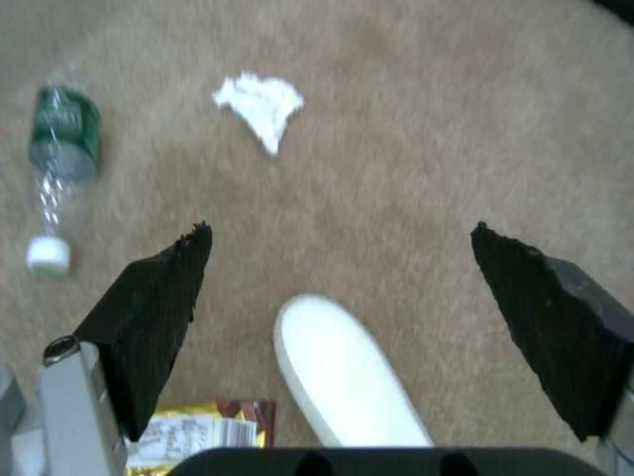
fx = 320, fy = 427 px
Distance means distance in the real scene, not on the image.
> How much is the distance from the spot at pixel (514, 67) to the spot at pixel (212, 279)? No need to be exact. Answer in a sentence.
The 3D distance between the spot at pixel (514, 67) and the spot at pixel (212, 279) comes to 0.58 meters.
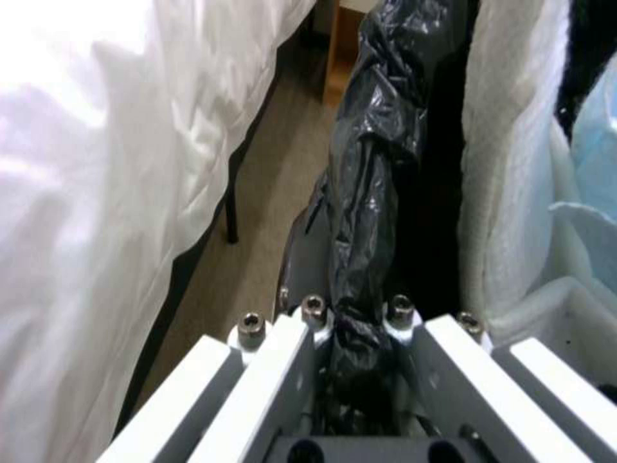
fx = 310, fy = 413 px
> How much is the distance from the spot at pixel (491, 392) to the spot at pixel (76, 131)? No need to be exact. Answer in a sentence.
The 3D distance between the spot at pixel (491, 392) and the spot at pixel (76, 131) comes to 0.22 meters.
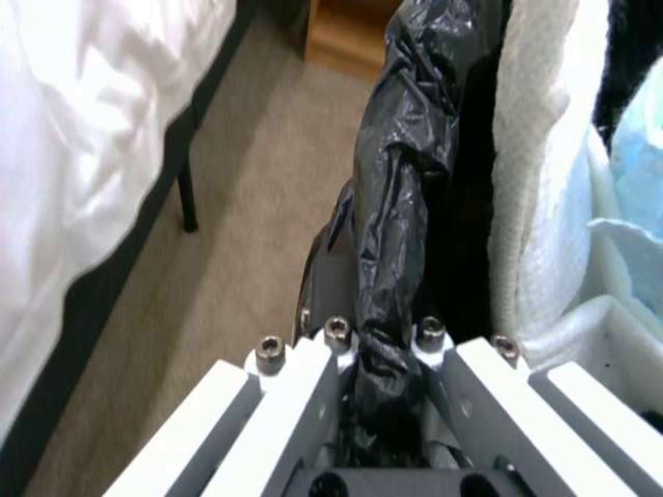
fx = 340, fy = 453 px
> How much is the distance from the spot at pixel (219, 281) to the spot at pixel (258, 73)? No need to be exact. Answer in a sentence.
The 3D distance between the spot at pixel (219, 281) and the spot at pixel (258, 73) comes to 0.55 meters.
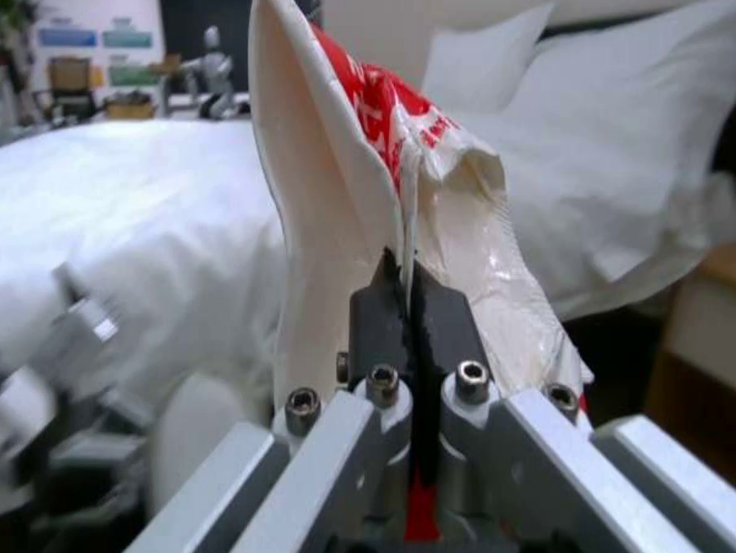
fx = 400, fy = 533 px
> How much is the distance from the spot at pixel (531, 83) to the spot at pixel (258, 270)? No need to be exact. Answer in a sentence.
The 3D distance between the spot at pixel (531, 83) and the spot at pixel (258, 270) comes to 1.22 meters.
